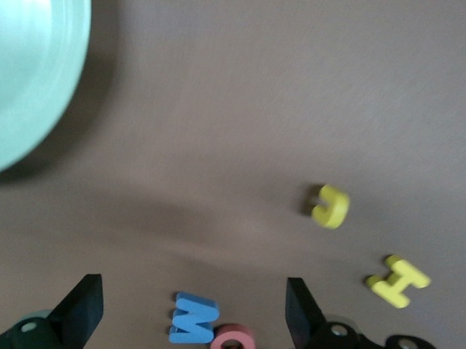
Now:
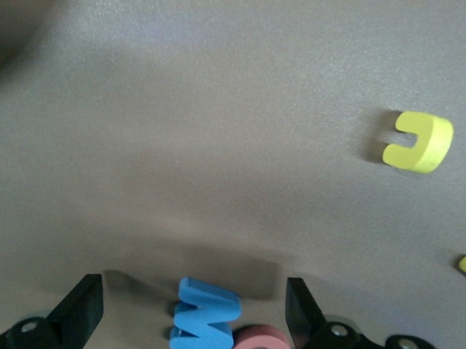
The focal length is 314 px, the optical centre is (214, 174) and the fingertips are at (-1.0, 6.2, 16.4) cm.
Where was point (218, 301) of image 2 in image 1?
[203, 308]
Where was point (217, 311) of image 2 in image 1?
[203, 315]
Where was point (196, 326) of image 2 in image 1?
[188, 325]
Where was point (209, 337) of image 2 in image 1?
[196, 332]
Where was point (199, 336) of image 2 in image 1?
[190, 332]
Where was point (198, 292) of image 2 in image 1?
[190, 302]
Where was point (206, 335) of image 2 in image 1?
[195, 331]
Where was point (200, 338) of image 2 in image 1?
[190, 333]
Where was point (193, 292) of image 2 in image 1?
[186, 301]
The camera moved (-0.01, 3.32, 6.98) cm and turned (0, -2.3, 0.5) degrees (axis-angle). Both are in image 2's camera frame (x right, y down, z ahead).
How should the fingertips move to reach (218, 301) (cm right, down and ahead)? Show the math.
In image 1: (203, 308)
Lens distortion: small
With the camera's turn undone = (203, 308) rotated by (0, 2.3, -0.5) degrees = (217, 308)
Shift in y = 308 - 301 = 7 px, too small to triangulate
Depth ≈ 14.9 cm
Right of the camera = (x - centre x) * depth / focal length = (218 - 214) * 14.9 / 314 = 0.2 cm
Down from the camera = (y - centre y) * depth / focal length = (301 - 174) * 14.9 / 314 = 6.0 cm
From the fingertips = (right, down, depth) - fingertips = (0.2, 6.0, 14.9) - (-1.0, 6.2, 16.4) = (1.2, -0.2, -1.5) cm
Between the fingers? yes
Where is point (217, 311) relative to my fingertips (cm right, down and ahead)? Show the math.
In image 1: (203, 315)
Lens distortion: small
With the camera's turn undone = (203, 315) rotated by (0, 2.3, -0.5) degrees = (217, 315)
Shift in y = 315 - 311 = 4 px, too small to triangulate
Depth ≈ 15.0 cm
Right of the camera = (x - centre x) * depth / focal length = (217 - 214) * 15.0 / 314 = 0.1 cm
Down from the camera = (y - centre y) * depth / focal length = (311 - 174) * 15.0 / 314 = 6.5 cm
From the fingertips = (right, down, depth) - fingertips = (0.1, 6.5, 15.0) - (-1.0, 6.2, 16.4) = (1.1, 0.3, -1.4) cm
Between the fingers? yes
